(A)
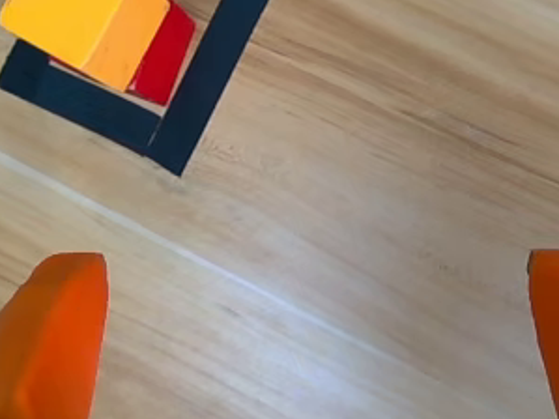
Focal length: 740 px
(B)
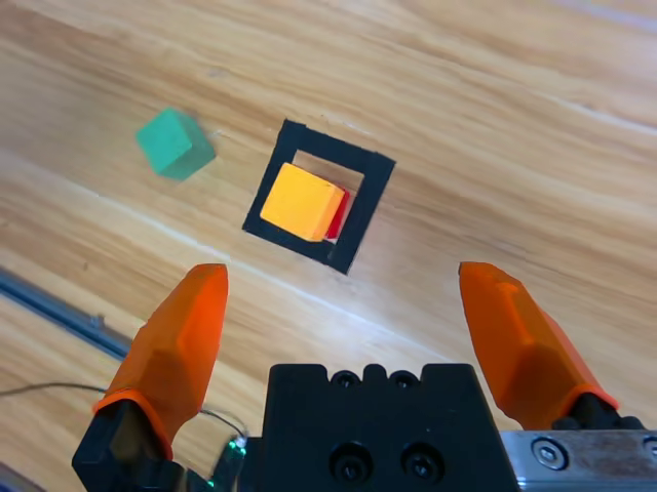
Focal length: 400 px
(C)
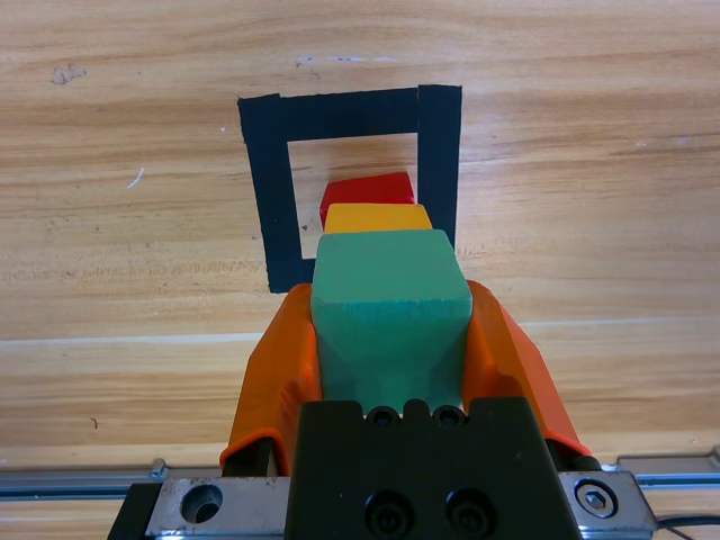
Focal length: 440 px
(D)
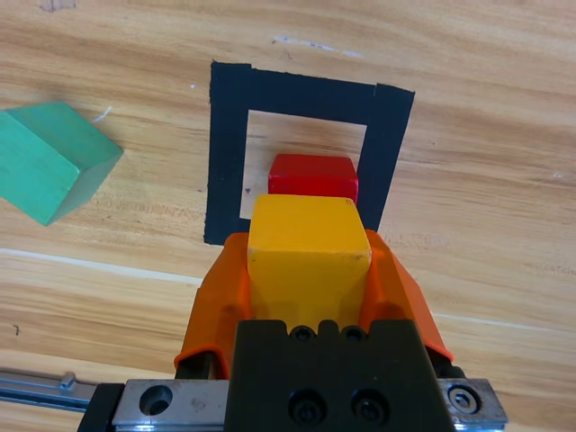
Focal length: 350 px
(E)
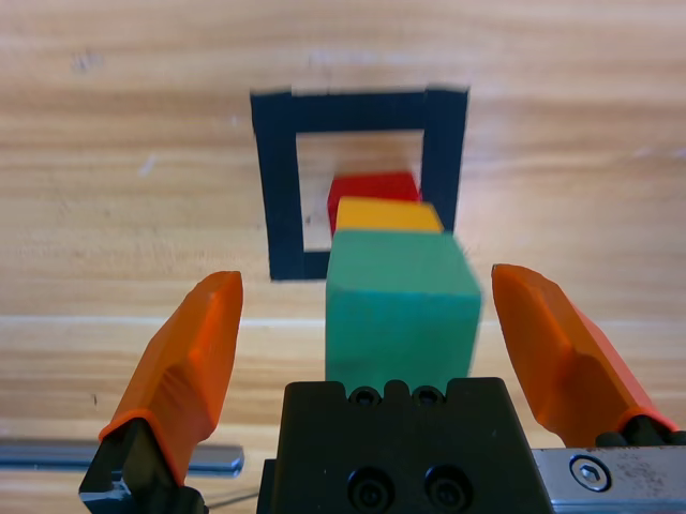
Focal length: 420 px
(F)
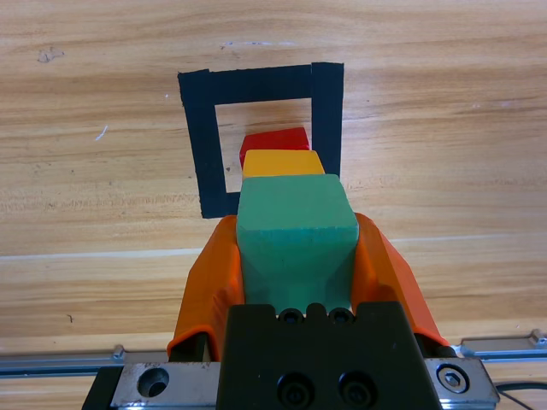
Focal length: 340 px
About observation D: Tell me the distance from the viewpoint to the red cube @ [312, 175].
6.2 inches

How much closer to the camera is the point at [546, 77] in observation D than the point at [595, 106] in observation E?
1.0 inches

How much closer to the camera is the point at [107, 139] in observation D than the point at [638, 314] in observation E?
2.0 inches

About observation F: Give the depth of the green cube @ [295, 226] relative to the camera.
4.3 inches

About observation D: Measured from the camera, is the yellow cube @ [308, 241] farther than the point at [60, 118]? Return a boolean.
false

